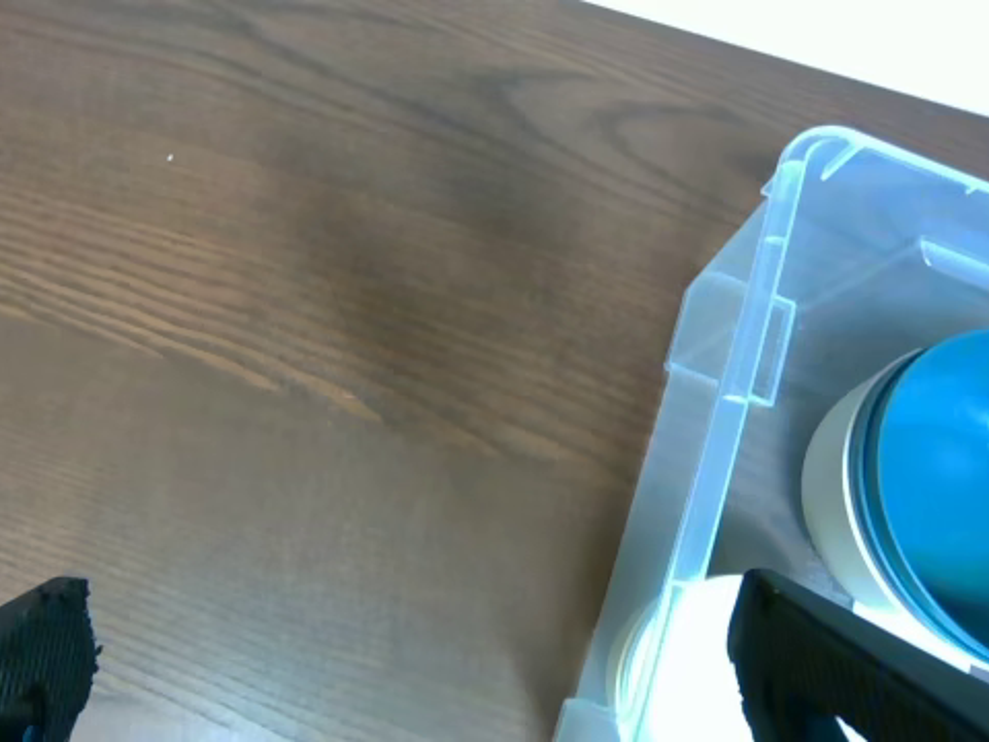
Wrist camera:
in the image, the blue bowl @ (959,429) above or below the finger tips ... above
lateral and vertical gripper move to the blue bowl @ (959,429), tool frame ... right by 324 mm / down by 126 mm
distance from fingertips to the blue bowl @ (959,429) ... 433 mm
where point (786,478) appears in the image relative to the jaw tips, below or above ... above
